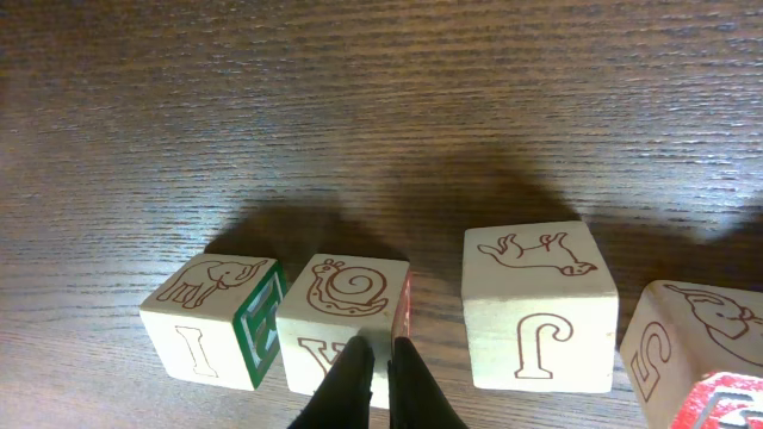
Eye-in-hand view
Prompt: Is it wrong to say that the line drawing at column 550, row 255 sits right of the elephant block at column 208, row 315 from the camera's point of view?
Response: no

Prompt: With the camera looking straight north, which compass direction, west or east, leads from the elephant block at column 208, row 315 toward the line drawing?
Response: east

